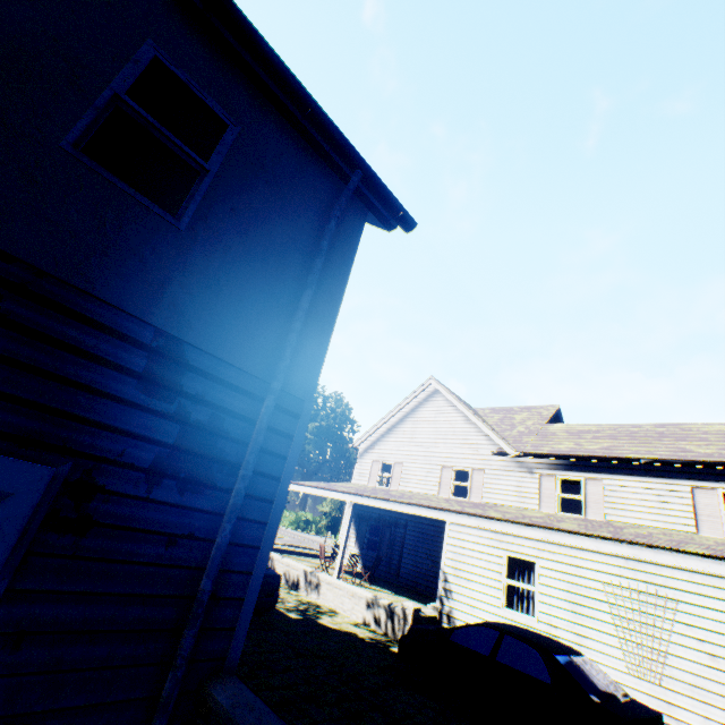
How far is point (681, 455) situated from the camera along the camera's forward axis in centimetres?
1327

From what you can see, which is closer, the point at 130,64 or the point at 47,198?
the point at 47,198

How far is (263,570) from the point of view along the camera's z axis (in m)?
3.71

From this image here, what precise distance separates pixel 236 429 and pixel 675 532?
596 inches

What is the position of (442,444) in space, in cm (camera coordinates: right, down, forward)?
(444, 456, 2014)

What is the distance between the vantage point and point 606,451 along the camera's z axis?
49.1ft

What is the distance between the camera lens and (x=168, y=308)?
3355mm

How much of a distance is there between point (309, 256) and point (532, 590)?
37.4 ft

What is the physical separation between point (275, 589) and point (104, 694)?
7692mm

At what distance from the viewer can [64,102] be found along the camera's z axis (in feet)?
9.71

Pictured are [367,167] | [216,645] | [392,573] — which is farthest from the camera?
[392,573]

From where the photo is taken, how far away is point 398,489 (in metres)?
20.7

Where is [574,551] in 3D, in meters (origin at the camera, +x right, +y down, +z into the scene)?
(5.90, 5.24, 10.07)

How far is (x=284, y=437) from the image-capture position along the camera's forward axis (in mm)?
4102

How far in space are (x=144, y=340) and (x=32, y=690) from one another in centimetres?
253

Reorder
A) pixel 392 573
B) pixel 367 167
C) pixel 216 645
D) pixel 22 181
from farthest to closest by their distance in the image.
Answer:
pixel 392 573, pixel 367 167, pixel 216 645, pixel 22 181

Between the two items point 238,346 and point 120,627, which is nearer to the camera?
point 120,627

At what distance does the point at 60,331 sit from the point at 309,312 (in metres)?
2.48

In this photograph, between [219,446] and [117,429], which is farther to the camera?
[219,446]

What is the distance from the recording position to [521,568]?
10.9 metres

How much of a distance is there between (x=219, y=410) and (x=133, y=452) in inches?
31.6

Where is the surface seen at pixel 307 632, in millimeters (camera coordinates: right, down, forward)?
(-1423, 6999, 9391)

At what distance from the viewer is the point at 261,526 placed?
3.77 meters
